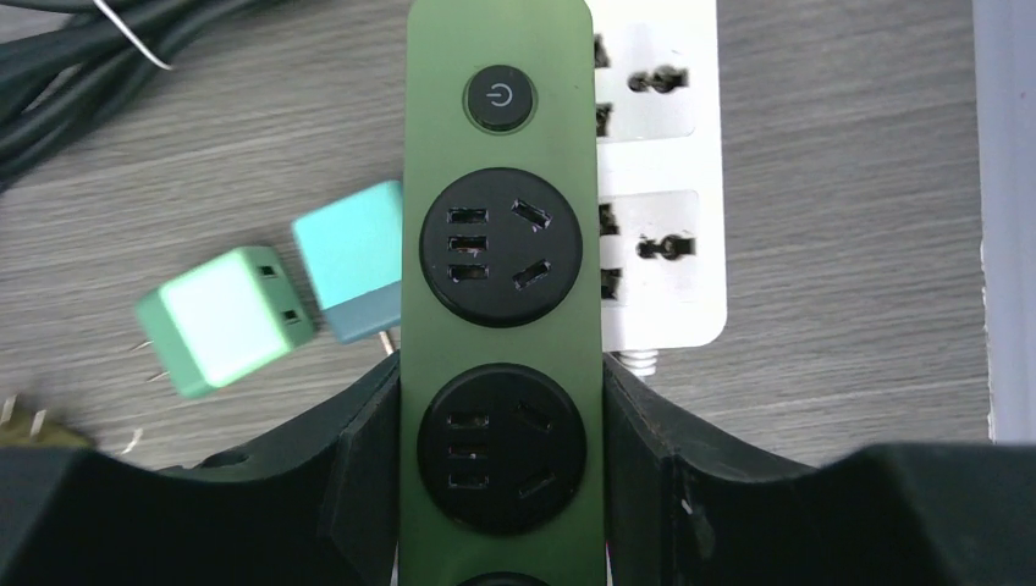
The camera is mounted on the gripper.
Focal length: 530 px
- Set down on a tray, which would leave more free space on it, the power button @ column 501, row 86 or the plug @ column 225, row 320?
- the power button
- Which would need the smaller protective sleeve, the plug or the power button @ column 501, row 86?
- the power button
- The gripper is over the power button @ column 501, row 86 and must go to the plug. Which way across the image should it move, left or right?
- left
- After the wrist spins the camera half a turn around its viewing axis, where would the plug be relative to the power button @ column 501, row 86: right or left?
- right
- Treating the picture as a map oriented with south at the top, which is further south: the plug or the power button @ column 501, row 86?
- the power button
